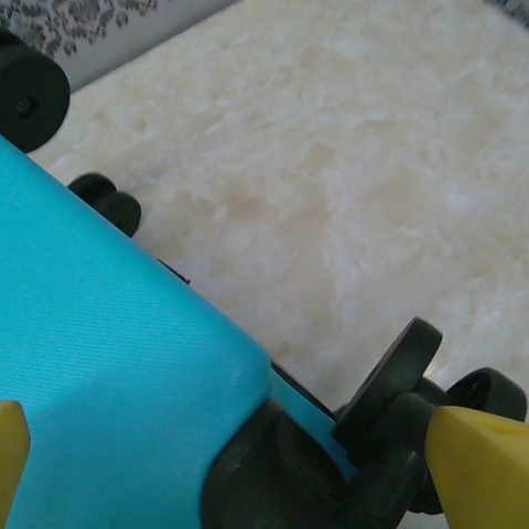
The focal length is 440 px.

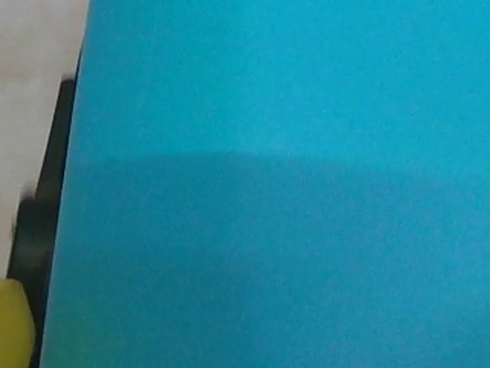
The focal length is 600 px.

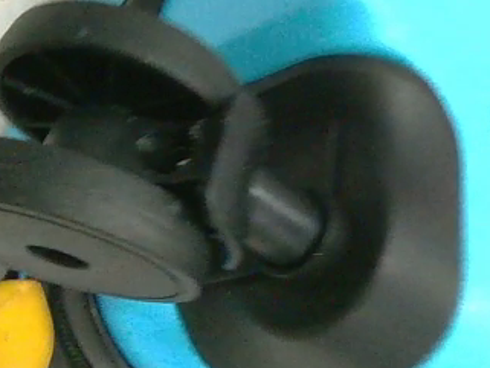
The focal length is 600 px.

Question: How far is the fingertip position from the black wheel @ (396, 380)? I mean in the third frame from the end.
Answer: 83 millimetres

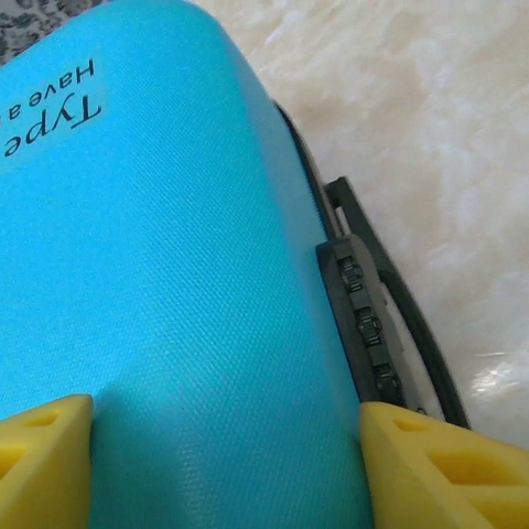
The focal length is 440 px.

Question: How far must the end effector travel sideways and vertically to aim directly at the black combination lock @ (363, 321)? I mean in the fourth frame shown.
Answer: right: 37 millimetres; up: 7 millimetres

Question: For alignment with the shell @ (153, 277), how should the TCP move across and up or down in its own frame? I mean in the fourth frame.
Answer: left: 18 millimetres; up: 23 millimetres

